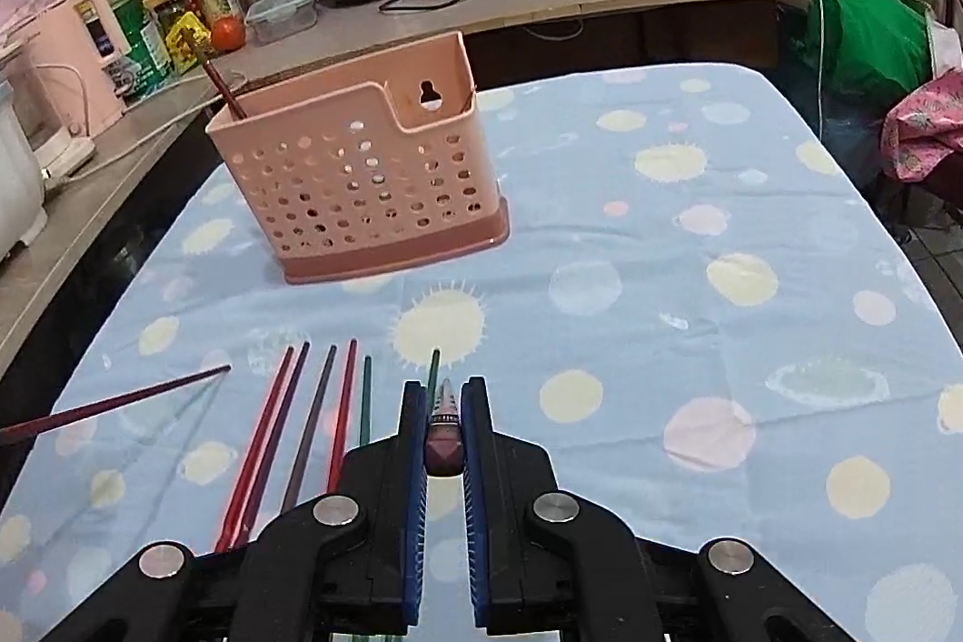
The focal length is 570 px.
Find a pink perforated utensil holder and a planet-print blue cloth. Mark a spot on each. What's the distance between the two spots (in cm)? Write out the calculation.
Pink perforated utensil holder: pixel (363, 169), depth ≈ 37.2 cm
Planet-print blue cloth: pixel (722, 354), depth ≈ 28.4 cm
Gap in the image plane ≈ 23.7 cm
Depth gap = 37.2 - 28.4 = 8.8 cm
Total distance = sqrt(gap in the image plane^2 + depth gap^2) = sqrt(23.7^2 + 8.8^2) = 25.3 cm
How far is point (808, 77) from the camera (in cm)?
87.9
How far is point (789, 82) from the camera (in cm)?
92.2
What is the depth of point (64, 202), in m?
0.598
